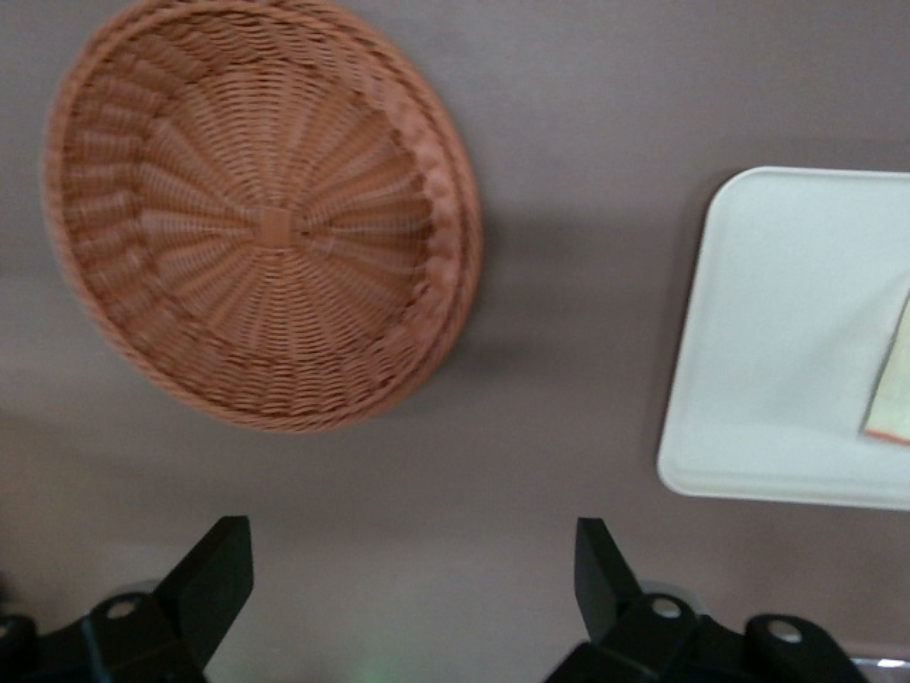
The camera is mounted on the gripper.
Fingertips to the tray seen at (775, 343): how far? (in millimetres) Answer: 366 millimetres.
